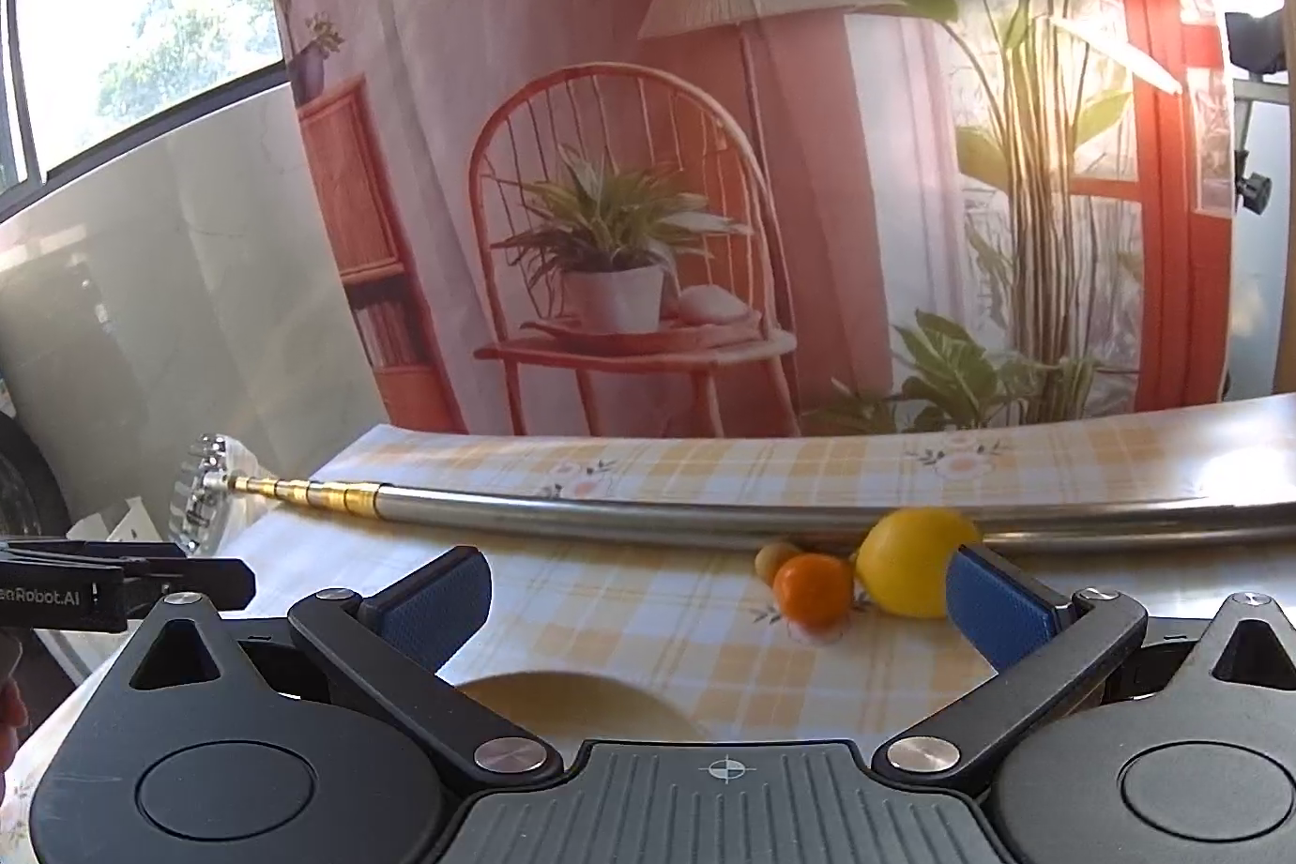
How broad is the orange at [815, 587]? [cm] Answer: 3.9 cm
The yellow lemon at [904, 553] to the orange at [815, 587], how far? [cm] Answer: 4.8 cm
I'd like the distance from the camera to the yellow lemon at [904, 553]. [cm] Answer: 30.9 cm
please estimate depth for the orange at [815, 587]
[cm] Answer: 33.0 cm
